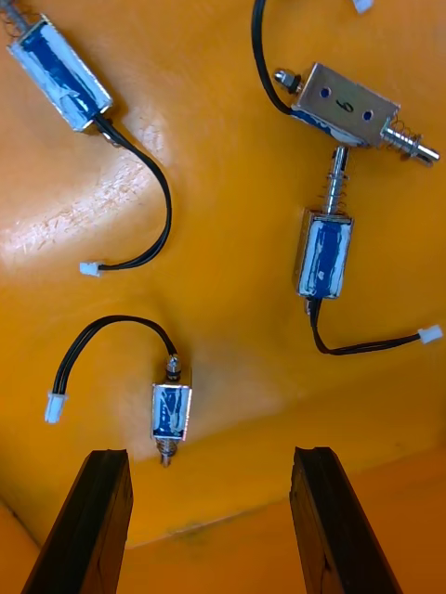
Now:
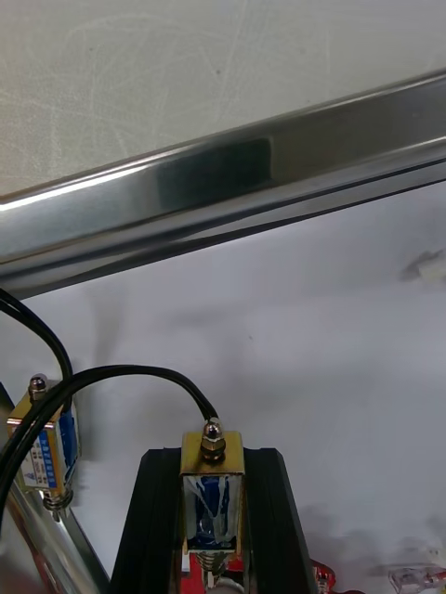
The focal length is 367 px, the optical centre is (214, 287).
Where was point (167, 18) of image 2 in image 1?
out of view
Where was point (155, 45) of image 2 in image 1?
out of view
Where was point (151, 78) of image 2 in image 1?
out of view
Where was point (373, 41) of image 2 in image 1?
out of view
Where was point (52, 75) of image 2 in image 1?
out of view
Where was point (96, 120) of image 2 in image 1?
out of view
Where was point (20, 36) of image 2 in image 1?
out of view
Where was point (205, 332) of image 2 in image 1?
out of view
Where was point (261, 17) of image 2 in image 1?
out of view
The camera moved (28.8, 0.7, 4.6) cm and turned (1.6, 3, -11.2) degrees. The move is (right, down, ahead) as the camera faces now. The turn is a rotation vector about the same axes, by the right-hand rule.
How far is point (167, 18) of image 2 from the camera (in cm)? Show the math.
Same point in image 1: out of view, so can't triangulate
Depth by eye: about 8.6 cm
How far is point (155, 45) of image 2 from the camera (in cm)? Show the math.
Same point in image 1: out of view, so can't triangulate
Depth by eye: about 8.7 cm
